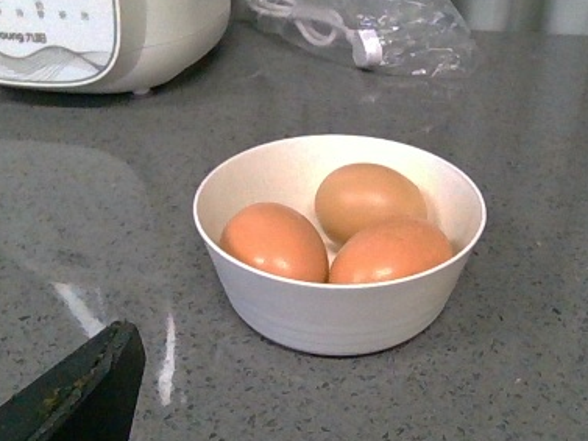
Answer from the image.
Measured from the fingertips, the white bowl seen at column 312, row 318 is 12.1 centimetres away.
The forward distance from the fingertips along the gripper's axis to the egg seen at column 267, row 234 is 12.8 centimetres.
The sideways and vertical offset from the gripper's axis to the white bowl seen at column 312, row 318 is 1.6 centimetres to the left and 7.5 centimetres down.
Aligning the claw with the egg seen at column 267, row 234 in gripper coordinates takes 3.4 centimetres to the left and 6.3 centimetres down.
